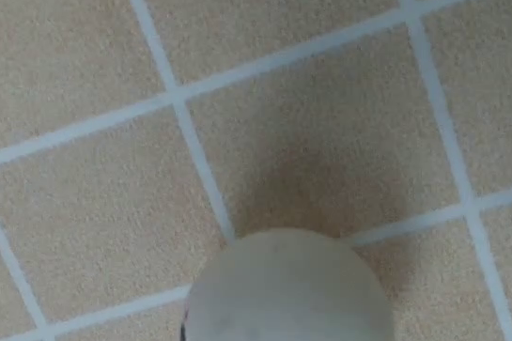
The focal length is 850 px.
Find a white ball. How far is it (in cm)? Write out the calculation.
Position in the image: (287, 327)
Edge pixels: (181, 337), (394, 337)
Apparent size = 394 − 181 = 213 px
Actual size ≈ 3.7 cm
Distance from the camera = focal length × actual size / apparent size = 850 × 3.7 / 213 = 14.8 cm
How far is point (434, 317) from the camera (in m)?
0.174
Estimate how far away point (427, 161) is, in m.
0.164
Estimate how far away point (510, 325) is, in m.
0.172
